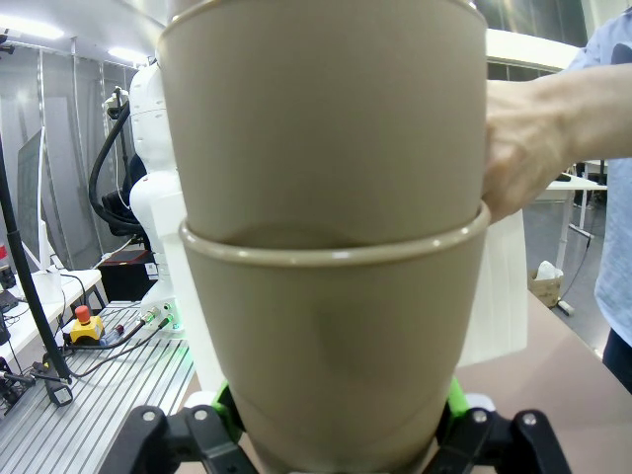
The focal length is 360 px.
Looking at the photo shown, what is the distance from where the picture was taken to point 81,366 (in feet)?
2.297

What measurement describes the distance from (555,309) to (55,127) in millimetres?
5148

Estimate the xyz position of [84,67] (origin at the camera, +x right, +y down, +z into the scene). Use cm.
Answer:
(-296.4, -236.6, 339.6)

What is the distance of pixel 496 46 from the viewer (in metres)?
4.769

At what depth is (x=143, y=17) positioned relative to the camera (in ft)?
10.585

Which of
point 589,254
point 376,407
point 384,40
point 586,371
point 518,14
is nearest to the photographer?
point 384,40

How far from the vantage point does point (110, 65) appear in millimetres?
3973

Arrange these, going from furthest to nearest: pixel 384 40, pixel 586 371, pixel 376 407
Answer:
pixel 586 371 → pixel 376 407 → pixel 384 40

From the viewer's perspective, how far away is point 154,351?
76.9 cm

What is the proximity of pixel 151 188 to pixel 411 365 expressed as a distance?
71.8 centimetres

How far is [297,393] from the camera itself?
7.2 centimetres

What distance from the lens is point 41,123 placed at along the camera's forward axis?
2.825 metres

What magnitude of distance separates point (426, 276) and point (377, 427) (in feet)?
0.133

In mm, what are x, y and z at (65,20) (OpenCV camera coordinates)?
(-2706, -2512, 2509)

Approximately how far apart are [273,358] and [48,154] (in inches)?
169.39

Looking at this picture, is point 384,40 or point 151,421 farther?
point 151,421

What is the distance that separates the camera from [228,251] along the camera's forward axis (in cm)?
6.2

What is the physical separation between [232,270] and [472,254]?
0.048 metres

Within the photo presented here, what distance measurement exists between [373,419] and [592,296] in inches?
122.37

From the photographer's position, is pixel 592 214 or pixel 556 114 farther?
pixel 592 214

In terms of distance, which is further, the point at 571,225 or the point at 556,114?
the point at 571,225

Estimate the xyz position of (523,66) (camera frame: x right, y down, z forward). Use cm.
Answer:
(366.7, -325.3, 482.4)

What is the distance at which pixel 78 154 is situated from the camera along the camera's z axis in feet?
11.757
